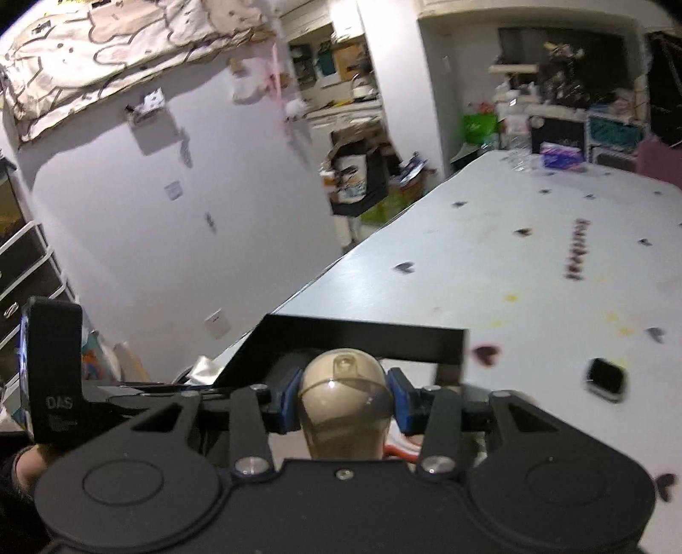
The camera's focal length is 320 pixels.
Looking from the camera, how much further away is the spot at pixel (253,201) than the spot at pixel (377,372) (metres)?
1.04 meters

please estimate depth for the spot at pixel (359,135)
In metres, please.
1.42 meters

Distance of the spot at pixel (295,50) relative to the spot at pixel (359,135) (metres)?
1.99 meters

